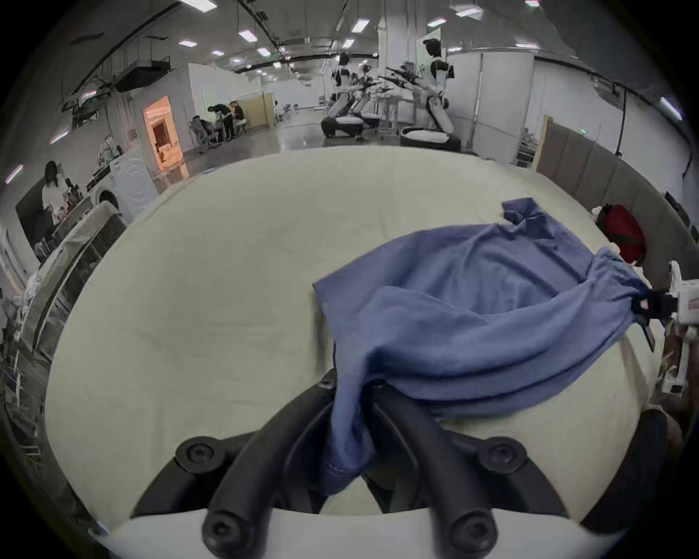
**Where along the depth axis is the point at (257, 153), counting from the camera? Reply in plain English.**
The point at (257, 153) sits about 288.4 cm away.

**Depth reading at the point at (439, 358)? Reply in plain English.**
That's 12.0 cm.

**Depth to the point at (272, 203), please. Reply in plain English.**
The point at (272, 203) sits about 40.5 cm away.

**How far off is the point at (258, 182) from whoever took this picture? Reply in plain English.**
The point at (258, 182) sits about 50.4 cm away.

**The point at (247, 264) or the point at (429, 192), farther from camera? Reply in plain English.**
That would be the point at (429, 192).

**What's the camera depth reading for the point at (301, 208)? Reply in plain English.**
About 38.1 cm.

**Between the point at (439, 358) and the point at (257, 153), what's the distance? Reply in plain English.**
I'd say 390.2 cm.

